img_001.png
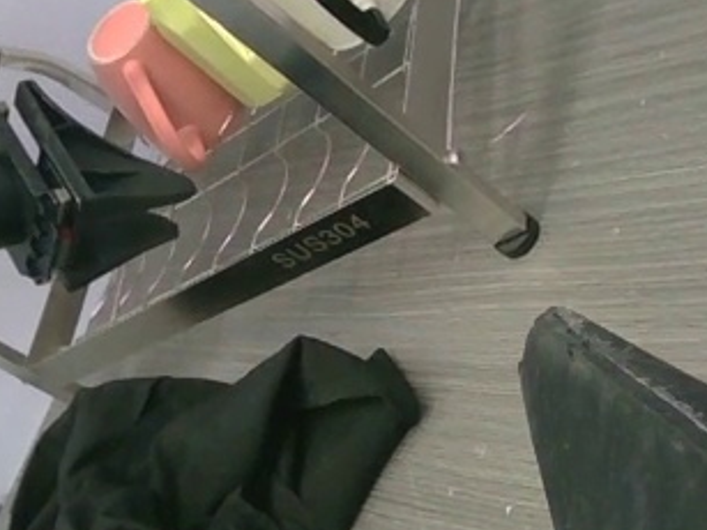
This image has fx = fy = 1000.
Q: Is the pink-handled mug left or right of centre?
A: Left
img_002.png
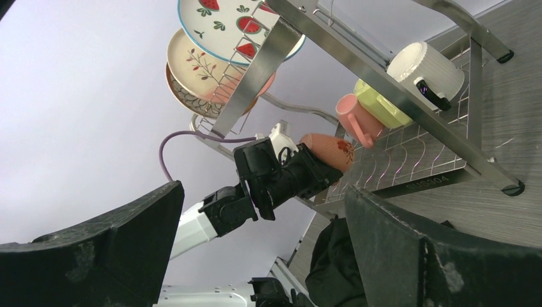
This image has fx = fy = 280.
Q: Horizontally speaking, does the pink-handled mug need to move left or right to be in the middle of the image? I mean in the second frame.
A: Left
